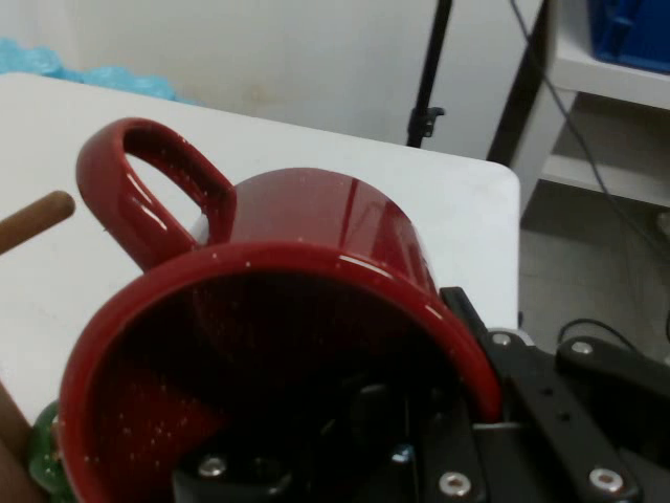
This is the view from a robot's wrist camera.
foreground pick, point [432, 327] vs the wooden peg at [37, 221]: point [432, 327]
